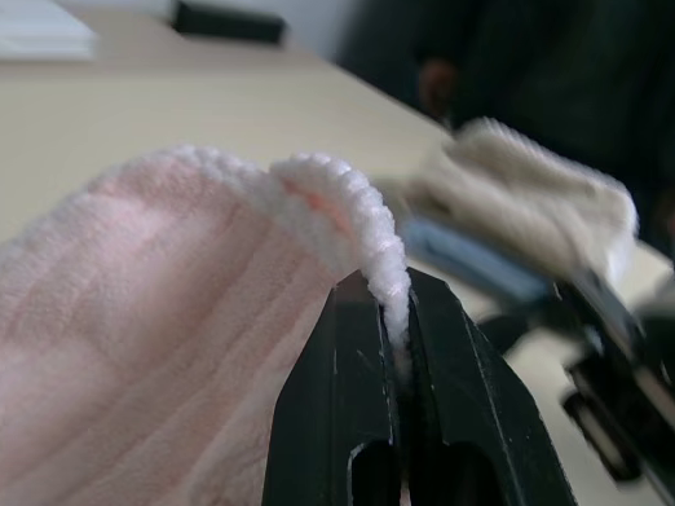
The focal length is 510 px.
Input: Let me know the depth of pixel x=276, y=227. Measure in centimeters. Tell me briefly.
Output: Looking through the camera, pixel x=276, y=227 is about 11.8 centimeters away.
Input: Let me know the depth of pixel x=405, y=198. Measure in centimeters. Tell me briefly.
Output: Looking through the camera, pixel x=405, y=198 is about 40.6 centimeters away.
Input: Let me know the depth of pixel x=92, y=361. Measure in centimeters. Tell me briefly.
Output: Looking through the camera, pixel x=92, y=361 is about 12.2 centimeters away.
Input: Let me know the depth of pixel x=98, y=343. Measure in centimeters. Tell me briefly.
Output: Looking through the camera, pixel x=98, y=343 is about 12.3 centimeters away.
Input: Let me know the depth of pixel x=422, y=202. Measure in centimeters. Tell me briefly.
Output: Looking through the camera, pixel x=422, y=202 is about 40.1 centimeters away.
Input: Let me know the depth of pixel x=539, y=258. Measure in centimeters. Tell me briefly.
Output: Looking through the camera, pixel x=539, y=258 is about 37.3 centimeters away.
